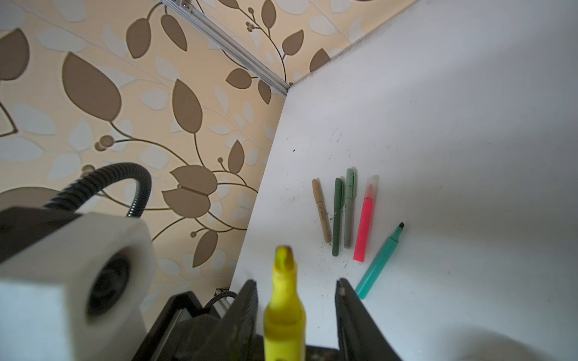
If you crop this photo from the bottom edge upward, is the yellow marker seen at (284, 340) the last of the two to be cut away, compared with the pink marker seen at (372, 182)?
no
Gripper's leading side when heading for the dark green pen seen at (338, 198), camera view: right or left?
right
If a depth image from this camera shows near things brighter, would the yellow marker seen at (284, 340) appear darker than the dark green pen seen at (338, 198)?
no
